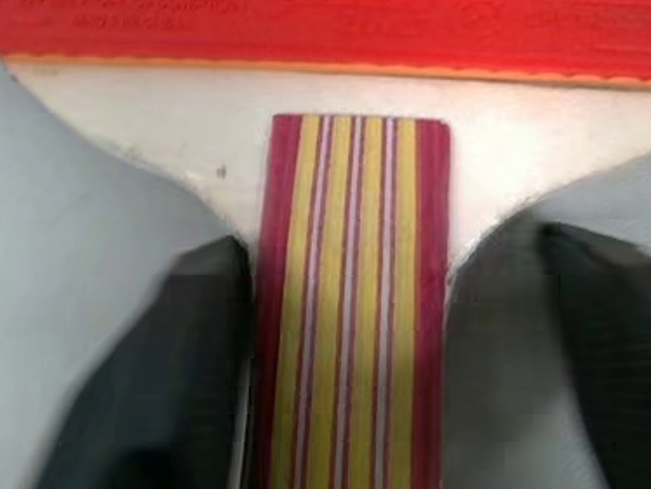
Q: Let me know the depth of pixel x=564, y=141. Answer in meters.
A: 0.097 meters
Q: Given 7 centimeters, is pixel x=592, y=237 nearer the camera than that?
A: no
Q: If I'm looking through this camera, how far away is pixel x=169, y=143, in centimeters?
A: 9.7 centimeters
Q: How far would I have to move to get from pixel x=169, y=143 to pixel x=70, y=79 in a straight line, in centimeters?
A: 1.9 centimeters
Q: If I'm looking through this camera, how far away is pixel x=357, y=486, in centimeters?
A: 8.0 centimeters
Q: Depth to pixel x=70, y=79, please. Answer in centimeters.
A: 10.0 centimeters
